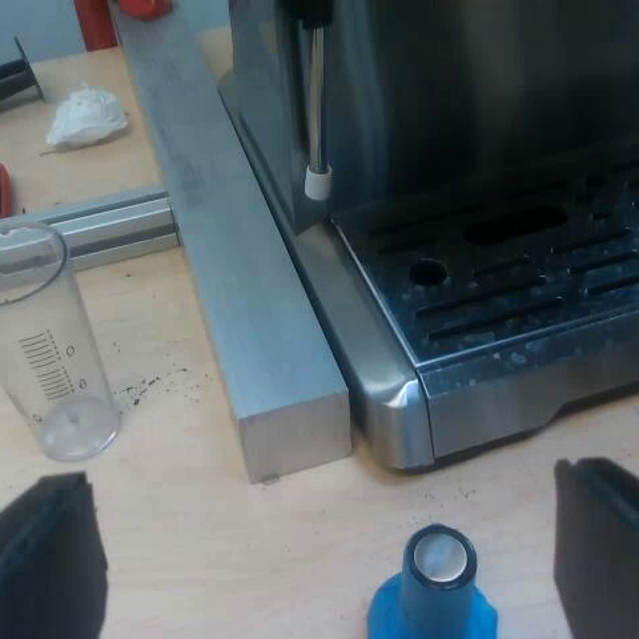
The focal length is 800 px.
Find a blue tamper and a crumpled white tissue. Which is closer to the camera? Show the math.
Blue tamper: pixel (437, 593), depth ≈ 27.1 cm
Crumpled white tissue: pixel (83, 116), depth ≈ 56.8 cm
Depths: 27.1 < 56.8
Closer to the camera: blue tamper
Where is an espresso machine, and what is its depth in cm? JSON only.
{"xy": [555, 268], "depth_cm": 38.6}
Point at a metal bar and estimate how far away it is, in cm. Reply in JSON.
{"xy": [230, 253], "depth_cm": 41.8}
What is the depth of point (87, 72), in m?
0.66
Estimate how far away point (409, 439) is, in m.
0.35
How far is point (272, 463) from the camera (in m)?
0.37
